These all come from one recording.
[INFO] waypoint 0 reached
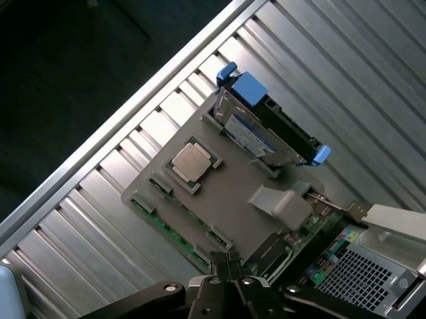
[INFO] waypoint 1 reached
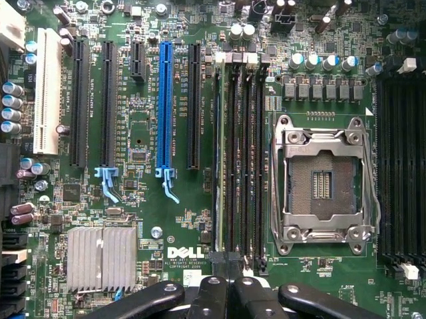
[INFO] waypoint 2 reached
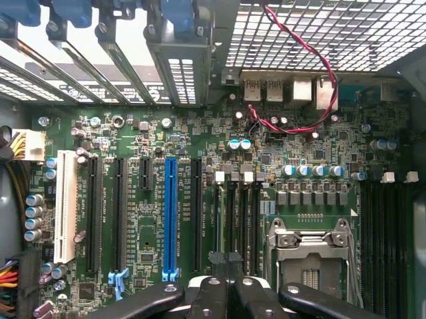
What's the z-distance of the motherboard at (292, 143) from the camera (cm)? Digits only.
22

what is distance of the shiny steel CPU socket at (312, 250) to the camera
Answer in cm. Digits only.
21

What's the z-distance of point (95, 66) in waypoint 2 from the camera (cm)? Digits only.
14

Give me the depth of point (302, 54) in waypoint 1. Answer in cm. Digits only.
20

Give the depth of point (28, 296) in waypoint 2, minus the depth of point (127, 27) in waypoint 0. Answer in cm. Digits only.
-105

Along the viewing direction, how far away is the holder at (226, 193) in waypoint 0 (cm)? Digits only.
37

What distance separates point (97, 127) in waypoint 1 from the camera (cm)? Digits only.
19

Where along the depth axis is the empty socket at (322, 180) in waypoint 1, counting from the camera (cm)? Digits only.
19

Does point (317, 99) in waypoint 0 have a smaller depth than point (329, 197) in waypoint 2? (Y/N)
N

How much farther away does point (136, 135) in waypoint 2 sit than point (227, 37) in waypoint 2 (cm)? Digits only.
7

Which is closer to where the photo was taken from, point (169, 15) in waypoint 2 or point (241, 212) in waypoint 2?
point (169, 15) in waypoint 2

